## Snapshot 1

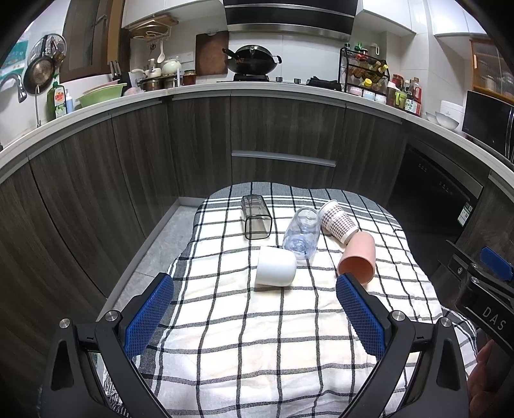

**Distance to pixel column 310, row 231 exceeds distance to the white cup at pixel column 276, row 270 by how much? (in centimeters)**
7.4 cm

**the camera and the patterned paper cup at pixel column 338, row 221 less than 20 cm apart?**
nope

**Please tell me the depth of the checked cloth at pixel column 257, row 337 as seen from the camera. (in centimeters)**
26.1 cm

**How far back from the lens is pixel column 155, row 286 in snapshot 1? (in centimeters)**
8.6 cm

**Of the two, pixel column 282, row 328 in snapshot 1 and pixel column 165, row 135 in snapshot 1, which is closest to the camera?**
pixel column 282, row 328 in snapshot 1

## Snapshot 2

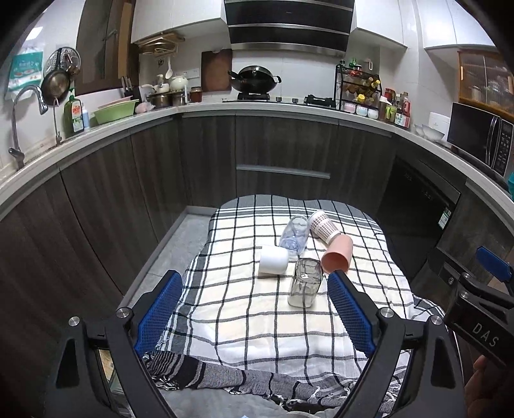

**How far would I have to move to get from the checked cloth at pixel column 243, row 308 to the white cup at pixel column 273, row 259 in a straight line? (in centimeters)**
12.5 cm

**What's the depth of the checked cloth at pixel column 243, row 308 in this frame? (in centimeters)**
38.2 cm

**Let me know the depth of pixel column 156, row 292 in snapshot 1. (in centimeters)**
8.3 cm

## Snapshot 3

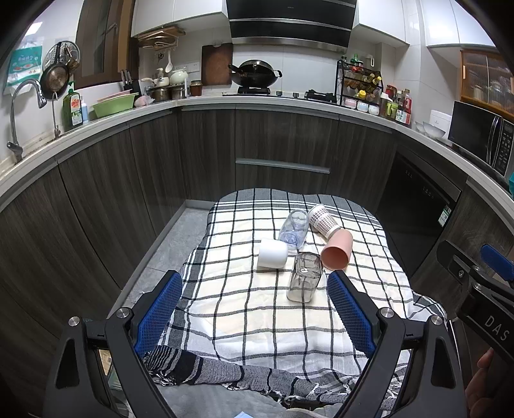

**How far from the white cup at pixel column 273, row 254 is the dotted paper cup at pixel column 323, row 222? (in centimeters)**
20.2 cm

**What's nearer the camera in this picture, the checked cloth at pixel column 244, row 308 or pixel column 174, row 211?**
the checked cloth at pixel column 244, row 308

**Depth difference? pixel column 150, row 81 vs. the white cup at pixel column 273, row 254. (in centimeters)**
74.7 cm

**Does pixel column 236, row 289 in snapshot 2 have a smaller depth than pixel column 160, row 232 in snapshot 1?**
yep

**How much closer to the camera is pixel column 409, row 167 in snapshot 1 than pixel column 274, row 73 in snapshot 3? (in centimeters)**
22.4 cm

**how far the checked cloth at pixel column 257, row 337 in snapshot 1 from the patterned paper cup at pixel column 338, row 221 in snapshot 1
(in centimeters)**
29.8 cm

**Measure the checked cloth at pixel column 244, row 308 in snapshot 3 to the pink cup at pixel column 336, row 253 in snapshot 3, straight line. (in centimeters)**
25.9 cm

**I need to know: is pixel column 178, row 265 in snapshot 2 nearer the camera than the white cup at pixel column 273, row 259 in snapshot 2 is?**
nope

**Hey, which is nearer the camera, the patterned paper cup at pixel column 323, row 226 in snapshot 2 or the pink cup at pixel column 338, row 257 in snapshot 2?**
the pink cup

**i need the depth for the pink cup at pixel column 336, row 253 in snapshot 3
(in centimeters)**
45.8 cm

